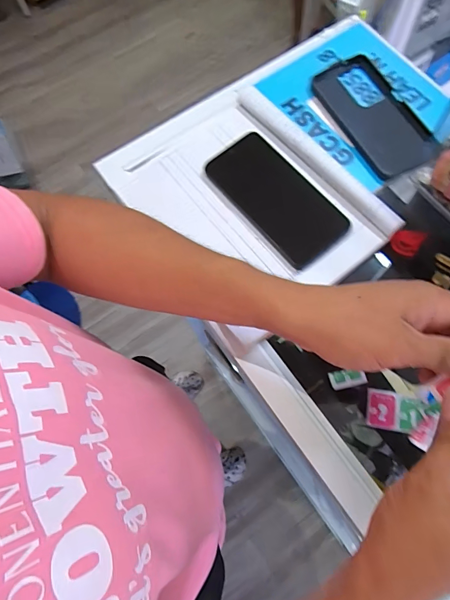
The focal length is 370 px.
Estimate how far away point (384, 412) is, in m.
0.345
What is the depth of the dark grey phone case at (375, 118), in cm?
45.3
